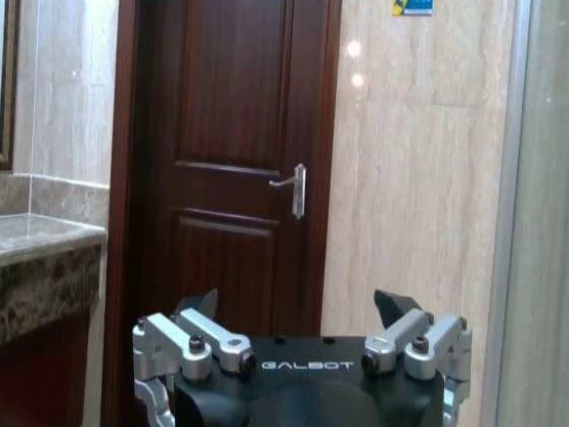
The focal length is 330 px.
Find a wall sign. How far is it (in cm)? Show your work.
Position in the image: (409, 0)
Endpoints: (392, 2), (432, 2)
Span in the image = 432 - 392 = 40 px
True span ≈ 12.1 cm
Distance from the camera = focal length × true span / span in the image = 330 × 12.1 / 40 = 99.8 cm
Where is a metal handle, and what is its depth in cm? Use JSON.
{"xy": [298, 179], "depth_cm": 119.3}
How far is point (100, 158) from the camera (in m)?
1.254
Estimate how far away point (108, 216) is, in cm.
123.1
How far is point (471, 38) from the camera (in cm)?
101.2
